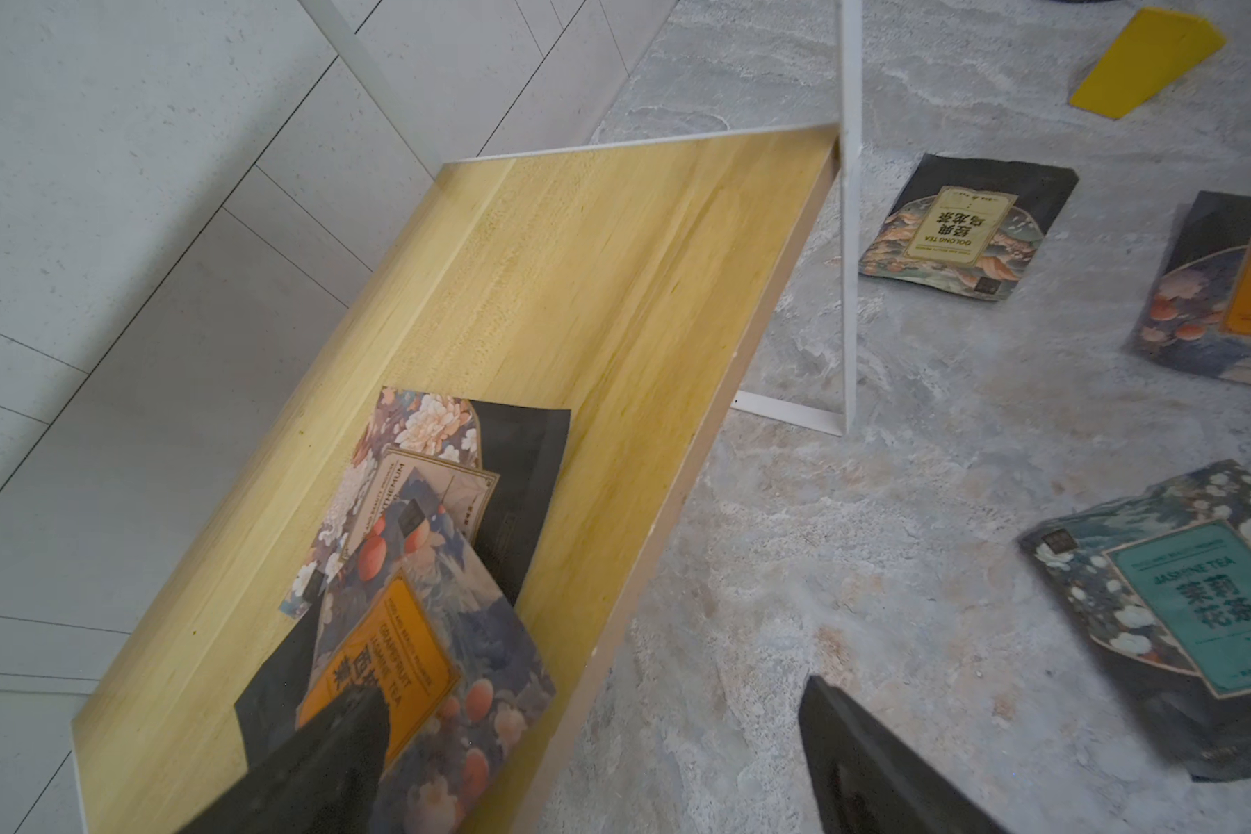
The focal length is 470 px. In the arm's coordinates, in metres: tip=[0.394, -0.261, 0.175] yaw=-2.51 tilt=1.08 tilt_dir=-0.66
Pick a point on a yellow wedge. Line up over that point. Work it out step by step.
Yellow wedge: at (1144, 61)
Where the gripper would land: (595, 702)
Offset right in the picture: about 0.262 m
Offset up in the picture: about 0.290 m
Picture right, in the arm's axes = (cos(yaw), sin(yaw)) = (cos(-2.51), sin(-2.51)) = (-0.807, -0.590)
Picture up, in the arm's axes = (-sin(yaw), cos(yaw)) = (0.590, -0.807)
Move = offset right * picture right + offset up * picture up = 0.262 * (-0.807, -0.590) + 0.290 * (0.590, -0.807) = (-0.040, -0.389) m
New position = tip + move = (0.394, -0.261) + (-0.040, -0.389) = (0.354, -0.650) m
Distance to move = sqrt((-0.040)^2 + (-0.389)^2) = 0.391 m
Lined up to begin with (within 0.02 m)? 0.391 >= 0.02, so no
